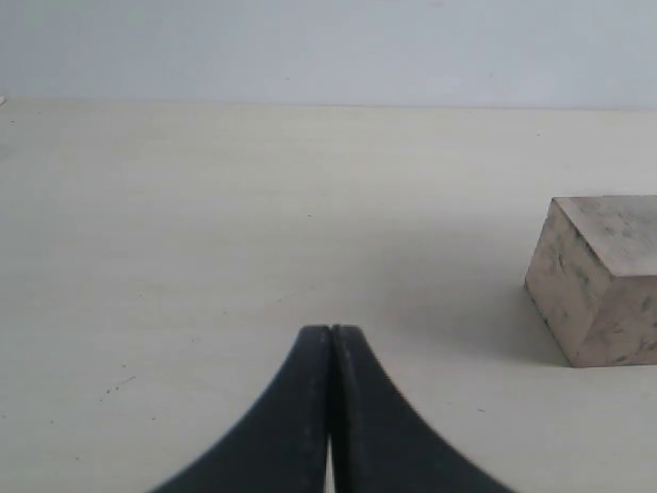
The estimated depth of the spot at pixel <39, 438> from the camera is 29 cm.
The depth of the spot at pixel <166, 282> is 39 cm.
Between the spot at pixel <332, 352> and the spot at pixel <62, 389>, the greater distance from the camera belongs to the spot at pixel <62, 389>.
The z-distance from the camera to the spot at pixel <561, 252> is 33 cm.
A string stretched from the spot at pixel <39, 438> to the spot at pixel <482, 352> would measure 26 cm.
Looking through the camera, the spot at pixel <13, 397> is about 31 cm away.
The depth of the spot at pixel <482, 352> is 34 cm.
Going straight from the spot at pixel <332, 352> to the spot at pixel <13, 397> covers 29 cm.
